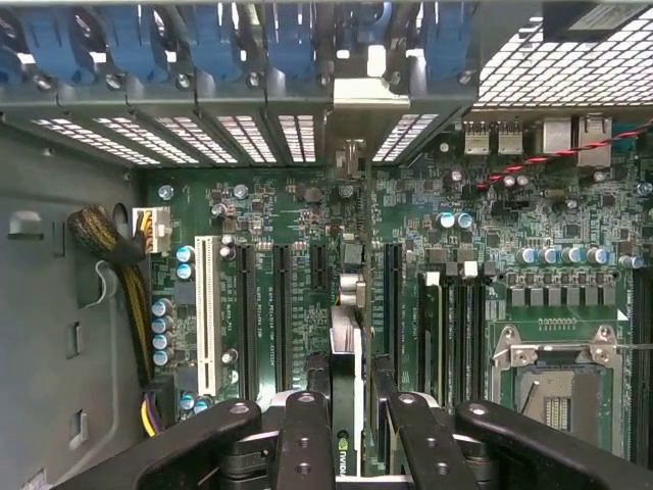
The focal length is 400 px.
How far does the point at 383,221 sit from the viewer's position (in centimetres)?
22.7

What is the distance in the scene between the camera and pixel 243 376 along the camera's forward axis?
0.226 metres

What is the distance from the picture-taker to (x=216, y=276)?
0.219 meters

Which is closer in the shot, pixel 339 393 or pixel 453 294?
pixel 339 393

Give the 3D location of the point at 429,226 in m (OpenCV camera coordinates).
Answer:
(0.058, -0.013, 0.226)

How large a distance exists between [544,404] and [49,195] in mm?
268

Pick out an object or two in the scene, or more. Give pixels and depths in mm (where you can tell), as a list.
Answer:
- empty processor socket (551,383): 228 mm
- motherboard (531,218): 227 mm
- gpu (347,348)

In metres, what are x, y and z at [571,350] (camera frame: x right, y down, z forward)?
(0.141, 0.058, 0.227)

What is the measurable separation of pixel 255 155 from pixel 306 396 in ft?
0.410

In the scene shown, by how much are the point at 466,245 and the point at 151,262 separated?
0.584ft

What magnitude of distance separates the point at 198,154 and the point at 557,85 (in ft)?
0.520

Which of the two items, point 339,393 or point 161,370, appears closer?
point 339,393

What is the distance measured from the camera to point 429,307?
216mm

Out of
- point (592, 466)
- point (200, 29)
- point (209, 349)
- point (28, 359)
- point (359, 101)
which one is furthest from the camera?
point (209, 349)

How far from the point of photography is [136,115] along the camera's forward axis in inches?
5.05

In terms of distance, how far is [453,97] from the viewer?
4.63 inches

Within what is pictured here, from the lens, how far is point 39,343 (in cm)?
14.8

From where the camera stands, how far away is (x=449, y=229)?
227 mm
